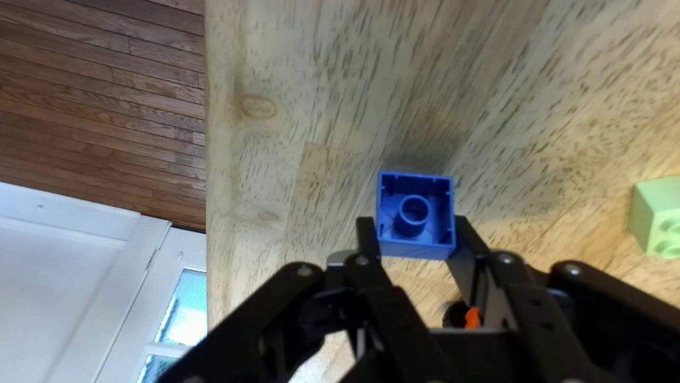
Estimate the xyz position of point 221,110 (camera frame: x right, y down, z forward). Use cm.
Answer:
(-5.0, -3.5, 16.1)

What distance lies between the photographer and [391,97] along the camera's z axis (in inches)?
5.94

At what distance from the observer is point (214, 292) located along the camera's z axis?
0.912 ft

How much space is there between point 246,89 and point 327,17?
44 mm

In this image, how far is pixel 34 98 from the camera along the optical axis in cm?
133.9

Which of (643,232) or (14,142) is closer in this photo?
(643,232)

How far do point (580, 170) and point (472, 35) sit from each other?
3.34 inches

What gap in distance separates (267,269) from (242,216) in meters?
0.05

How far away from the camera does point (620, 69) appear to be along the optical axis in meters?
0.14

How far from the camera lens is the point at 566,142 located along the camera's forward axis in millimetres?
162

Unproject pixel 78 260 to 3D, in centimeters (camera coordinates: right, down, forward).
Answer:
(-105.4, 26.5, 155.8)

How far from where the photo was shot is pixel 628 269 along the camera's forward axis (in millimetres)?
219

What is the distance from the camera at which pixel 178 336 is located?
1.55 meters

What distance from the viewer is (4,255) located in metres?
1.51

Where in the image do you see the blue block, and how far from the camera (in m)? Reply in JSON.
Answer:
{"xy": [416, 215], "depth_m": 0.161}

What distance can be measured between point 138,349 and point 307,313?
5.046 feet

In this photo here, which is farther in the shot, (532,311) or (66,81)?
(66,81)
